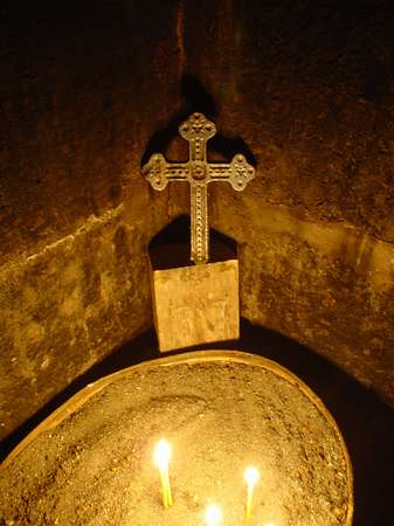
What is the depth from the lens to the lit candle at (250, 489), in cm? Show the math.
Opposite edges: (250, 465), (250, 522)
Actual size parallel to the image plane ≈ 28.5 cm
Size in the image = 522 - 465 = 57 px
Focal length ≈ 410 px
Depth = focal length × actual size / size in the image = 410 × 28.5 / 57 = 205.0 cm
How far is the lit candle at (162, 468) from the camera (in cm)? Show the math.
Opposite edges: (164, 438), (165, 508)
Actual size parallel to the image plane ≈ 36.4 cm
Size in the image = √((165 - 164)² + (508 - 438)²) = 70 px
Depth = focal length × actual size / size in the image = 410 × 36.4 / 70 = 213.2 cm
